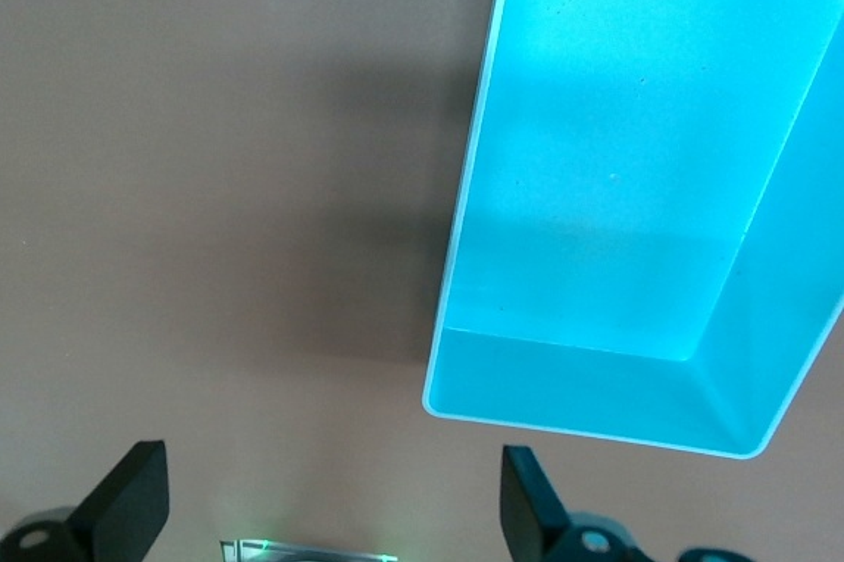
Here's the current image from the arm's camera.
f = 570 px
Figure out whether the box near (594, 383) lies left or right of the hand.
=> To line up with the box near (594, 383), the gripper must shift right.
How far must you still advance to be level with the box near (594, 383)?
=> The approach-axis offset between the TCP and the box near (594, 383) is 0.27 m.
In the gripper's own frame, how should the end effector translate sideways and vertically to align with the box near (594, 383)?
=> The sideways and vertical offset from the gripper's axis to the box near (594, 383) is 0.18 m to the right and 0.08 m down.
